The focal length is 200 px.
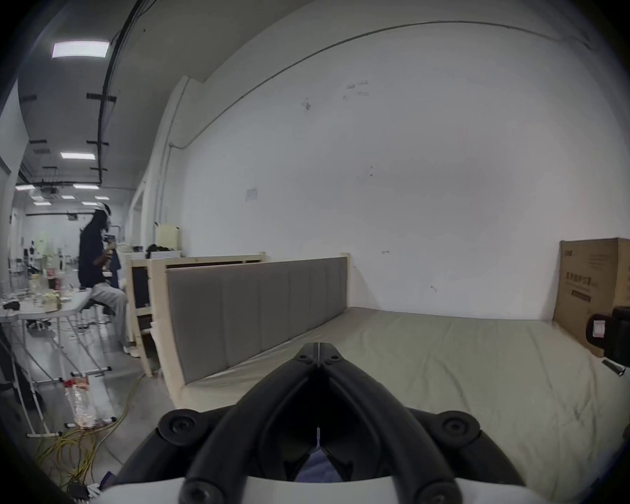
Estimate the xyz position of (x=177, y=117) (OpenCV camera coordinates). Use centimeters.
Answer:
(-311.8, -307.2, 313.2)

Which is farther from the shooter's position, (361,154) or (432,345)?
(361,154)

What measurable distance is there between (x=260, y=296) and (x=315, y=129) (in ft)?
5.052

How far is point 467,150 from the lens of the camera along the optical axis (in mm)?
932

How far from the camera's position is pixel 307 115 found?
63.82 inches

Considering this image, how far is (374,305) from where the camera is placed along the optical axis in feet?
4.298

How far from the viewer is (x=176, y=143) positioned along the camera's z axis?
3.268 m

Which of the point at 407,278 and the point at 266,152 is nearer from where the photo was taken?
the point at 407,278

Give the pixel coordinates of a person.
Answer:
(96, 258)

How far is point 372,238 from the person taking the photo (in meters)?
1.322

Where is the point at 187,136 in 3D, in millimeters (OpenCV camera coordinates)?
(-2676, -2442, 3190)

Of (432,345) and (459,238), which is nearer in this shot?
(432,345)

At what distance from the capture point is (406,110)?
1137 mm

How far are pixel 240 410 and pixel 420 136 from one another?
60.94 inches

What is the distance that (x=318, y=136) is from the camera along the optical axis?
5.101 feet

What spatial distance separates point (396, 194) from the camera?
1.225 metres

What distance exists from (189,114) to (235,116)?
8.372ft

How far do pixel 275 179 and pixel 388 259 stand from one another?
4.177ft
